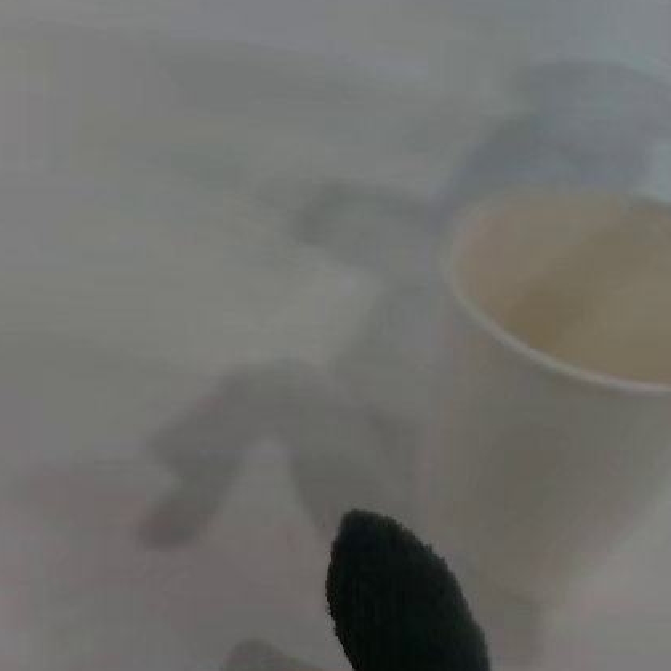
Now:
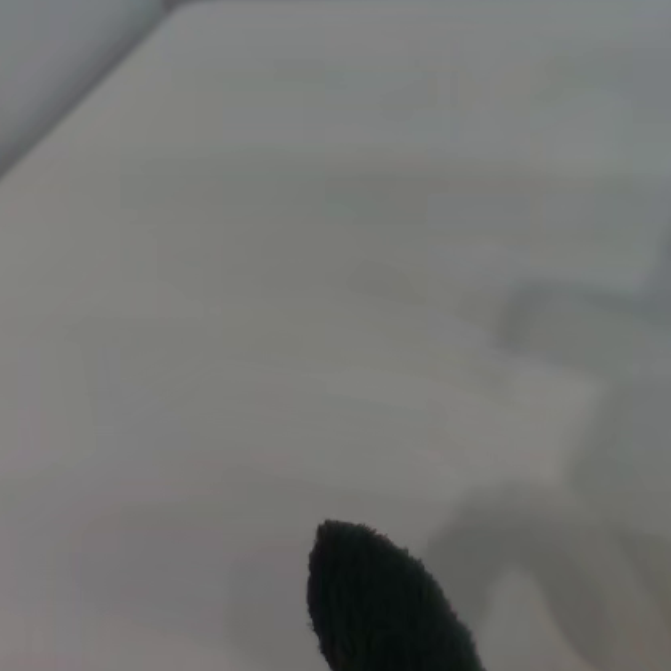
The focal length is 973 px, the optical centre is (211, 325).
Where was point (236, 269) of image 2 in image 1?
[37, 122]
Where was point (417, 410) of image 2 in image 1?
[202, 279]
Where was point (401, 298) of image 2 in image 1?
[205, 172]
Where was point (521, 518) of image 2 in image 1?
[286, 388]
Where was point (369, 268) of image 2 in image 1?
[177, 139]
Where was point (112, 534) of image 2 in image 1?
out of view
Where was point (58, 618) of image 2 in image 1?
out of view
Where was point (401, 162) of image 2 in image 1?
[227, 43]
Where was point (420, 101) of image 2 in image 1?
out of view
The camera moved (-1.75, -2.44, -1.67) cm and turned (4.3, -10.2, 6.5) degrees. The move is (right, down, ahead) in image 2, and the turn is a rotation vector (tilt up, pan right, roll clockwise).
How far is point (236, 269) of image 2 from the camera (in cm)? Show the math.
In image 1: (37, 122)
Lens distortion: small
Without the rotation = (37, 122) rotated by (-4.3, 10.2, -6.5) degrees = (196, 211)
Disparity in y = 211 − 269 = -58 px
Pixels from centre = 211 − 325 = -114 px
Depth = (focal length × move down − pixels from centre × move ahead) / disparity = (973 × (-2.44) − (-114) × (-1.67)) / (-58) = (-2374.12 − 190.38) / (-58) = -2564.5 / (-58) = 44.2 cm
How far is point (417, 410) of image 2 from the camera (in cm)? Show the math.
In image 1: (202, 279)
Lens distortion: small
Without the rotation = (202, 279) rotated by (-4.3, 10.2, -6.5) degrees = (375, 343)
Disparity in y = 343 − 410 = -67 px
Pixels from centre = 343 − 325 = 18 px
Depth = (focal length × move down − pixels from centre × move ahead) / disparity = (973 × (-2.44) − 18 × (-1.67)) / (-67) = (-2374.12 − (-30.06)) / (-67) = -2344.06 / (-67) = 35.0 cm
